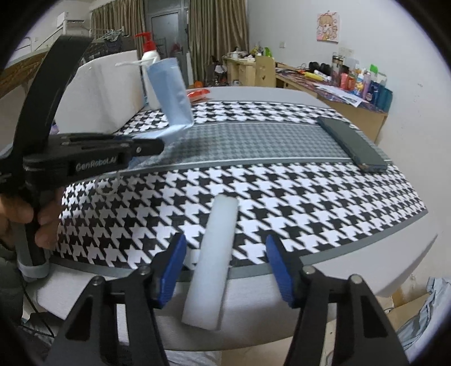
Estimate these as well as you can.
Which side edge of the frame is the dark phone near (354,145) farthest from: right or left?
left
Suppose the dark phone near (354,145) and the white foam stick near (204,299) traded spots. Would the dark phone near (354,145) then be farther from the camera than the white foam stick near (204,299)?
no
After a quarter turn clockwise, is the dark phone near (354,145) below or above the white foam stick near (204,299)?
below
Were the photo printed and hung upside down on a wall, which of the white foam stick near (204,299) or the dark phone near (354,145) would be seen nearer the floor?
the dark phone
